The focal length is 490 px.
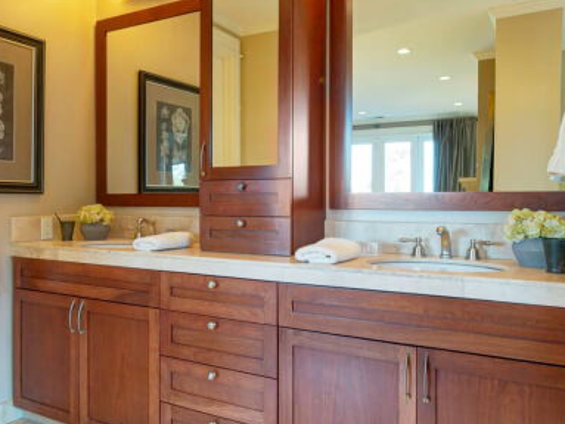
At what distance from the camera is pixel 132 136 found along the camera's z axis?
2.84 meters

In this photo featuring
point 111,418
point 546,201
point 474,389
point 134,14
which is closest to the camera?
point 474,389

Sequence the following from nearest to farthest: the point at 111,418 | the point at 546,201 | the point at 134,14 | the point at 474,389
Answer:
the point at 474,389
the point at 546,201
the point at 111,418
the point at 134,14

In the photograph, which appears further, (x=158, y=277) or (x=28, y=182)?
(x=28, y=182)

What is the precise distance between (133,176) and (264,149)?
110 cm

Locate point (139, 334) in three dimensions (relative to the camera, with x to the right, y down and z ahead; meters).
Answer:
(-0.62, 0.52, 2.13)

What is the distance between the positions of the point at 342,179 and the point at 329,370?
2.82ft

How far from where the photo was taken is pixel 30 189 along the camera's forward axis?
2.61 meters

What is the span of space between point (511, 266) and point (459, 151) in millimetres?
500

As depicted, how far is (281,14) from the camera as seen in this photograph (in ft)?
6.67

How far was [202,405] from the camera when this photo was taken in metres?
1.98

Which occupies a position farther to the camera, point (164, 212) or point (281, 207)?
point (164, 212)

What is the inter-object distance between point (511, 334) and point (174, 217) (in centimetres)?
183

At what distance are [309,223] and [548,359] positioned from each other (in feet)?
3.35

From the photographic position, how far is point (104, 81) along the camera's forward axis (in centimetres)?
292

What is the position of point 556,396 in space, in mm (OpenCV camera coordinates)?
(757, 505, 1429)

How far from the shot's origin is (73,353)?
7.64 feet

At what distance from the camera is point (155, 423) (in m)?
2.11

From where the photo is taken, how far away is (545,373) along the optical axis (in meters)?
1.44

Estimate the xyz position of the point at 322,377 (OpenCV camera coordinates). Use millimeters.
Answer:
(134, 565, 1748)

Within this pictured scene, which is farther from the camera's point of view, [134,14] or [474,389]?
[134,14]

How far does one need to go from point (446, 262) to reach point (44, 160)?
2.16 meters

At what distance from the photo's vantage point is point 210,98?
223cm
